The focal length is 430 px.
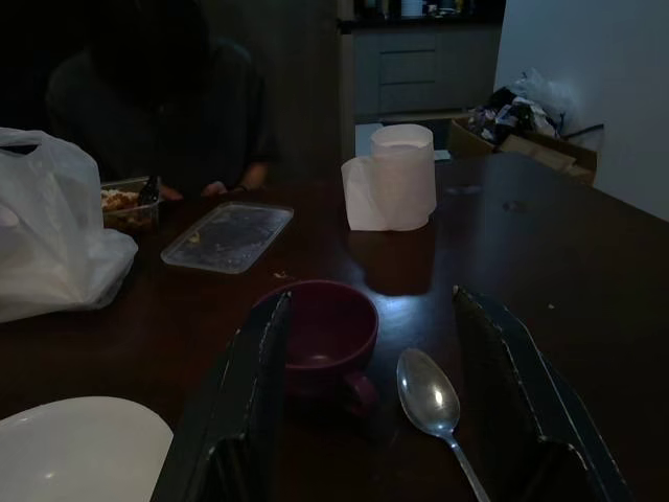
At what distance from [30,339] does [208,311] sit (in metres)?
0.161

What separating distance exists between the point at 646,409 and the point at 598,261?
0.201 meters

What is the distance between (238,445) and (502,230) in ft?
1.694

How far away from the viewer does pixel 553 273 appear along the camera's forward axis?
0.446 metres

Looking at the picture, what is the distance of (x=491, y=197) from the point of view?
2.016ft

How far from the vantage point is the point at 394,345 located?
362 millimetres

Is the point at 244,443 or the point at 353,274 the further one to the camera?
the point at 353,274

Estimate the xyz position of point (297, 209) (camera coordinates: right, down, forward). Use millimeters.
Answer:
(-58, -59, 606)

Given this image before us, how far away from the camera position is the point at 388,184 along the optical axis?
51.0 cm

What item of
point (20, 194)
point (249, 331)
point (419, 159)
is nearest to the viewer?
point (249, 331)

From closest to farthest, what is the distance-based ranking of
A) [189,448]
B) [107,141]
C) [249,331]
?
[189,448]
[249,331]
[107,141]

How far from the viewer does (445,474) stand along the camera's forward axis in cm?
26.3

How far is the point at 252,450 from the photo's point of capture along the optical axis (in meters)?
0.066

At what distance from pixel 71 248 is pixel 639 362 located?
19.86 inches

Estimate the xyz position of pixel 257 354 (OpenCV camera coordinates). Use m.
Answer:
(-0.015, 0.019, 0.079)

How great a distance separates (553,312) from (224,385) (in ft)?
1.276

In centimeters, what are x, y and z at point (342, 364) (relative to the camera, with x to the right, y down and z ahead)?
(0.3, 7.0, 26.2)

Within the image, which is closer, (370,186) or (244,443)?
(244,443)

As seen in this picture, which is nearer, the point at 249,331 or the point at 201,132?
the point at 249,331

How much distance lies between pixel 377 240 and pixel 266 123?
552mm

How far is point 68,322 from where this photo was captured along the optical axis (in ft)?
1.346

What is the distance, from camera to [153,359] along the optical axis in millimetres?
364

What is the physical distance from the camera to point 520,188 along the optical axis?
63.7 cm
